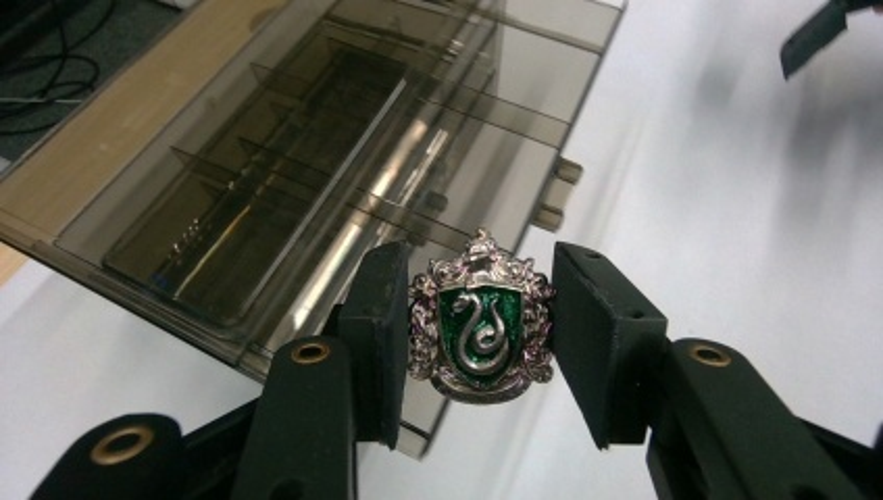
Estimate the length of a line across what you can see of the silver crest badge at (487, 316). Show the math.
Actual size ≈ 2.8 cm
Opposite edges: (411, 316), (548, 316)
Apparent size = 548 − 411 = 137 px
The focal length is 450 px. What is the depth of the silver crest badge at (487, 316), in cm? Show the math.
Depth = focal length × actual size / apparent size = 450 × 2.8 / 137 = 9.2 cm
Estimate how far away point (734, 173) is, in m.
0.298
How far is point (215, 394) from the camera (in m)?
0.238
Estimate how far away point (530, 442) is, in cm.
22.6
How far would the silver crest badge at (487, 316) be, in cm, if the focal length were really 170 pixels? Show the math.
Depth = focal length × actual size / apparent size = 170 × 2.8 / 137 = 3.5 cm
